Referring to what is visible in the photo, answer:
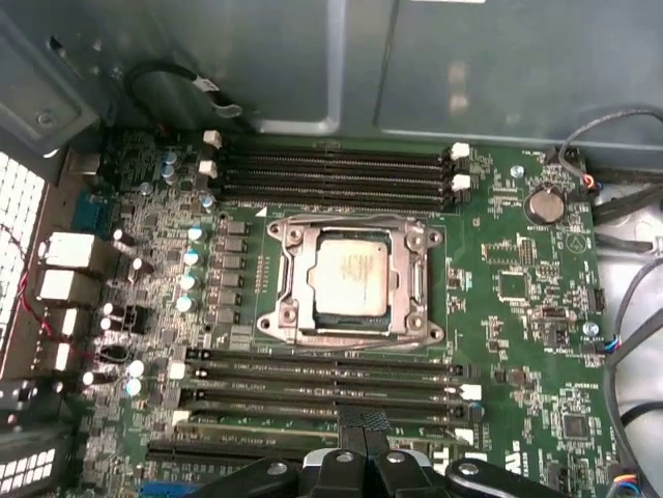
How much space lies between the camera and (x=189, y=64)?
0.687 ft

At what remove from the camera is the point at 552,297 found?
0.23 metres

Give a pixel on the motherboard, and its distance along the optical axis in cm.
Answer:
[518,270], 23.7 cm

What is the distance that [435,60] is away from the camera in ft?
0.63

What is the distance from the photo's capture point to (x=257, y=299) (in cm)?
23.2

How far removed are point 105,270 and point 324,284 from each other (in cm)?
12.2

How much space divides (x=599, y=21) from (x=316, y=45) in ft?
0.39

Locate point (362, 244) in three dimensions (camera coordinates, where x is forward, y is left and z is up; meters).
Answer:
(0.232, -0.017, 0.006)

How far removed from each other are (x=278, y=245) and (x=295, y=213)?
0.02 metres

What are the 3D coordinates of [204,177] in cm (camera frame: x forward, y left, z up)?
(23.3, 7.2, 4.4)

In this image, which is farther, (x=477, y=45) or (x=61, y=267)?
(x=61, y=267)

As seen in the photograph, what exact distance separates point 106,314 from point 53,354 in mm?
31

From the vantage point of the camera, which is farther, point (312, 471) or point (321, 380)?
point (321, 380)

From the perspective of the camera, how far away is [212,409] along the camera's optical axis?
0.21 metres

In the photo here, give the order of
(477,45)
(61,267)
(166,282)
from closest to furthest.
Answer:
(477,45)
(61,267)
(166,282)

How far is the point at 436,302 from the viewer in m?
0.23

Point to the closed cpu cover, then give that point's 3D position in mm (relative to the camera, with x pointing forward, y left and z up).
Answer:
(292,281), at (230, 22, -15)

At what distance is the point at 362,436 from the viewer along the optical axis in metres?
0.13

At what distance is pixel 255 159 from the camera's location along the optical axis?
0.25 meters
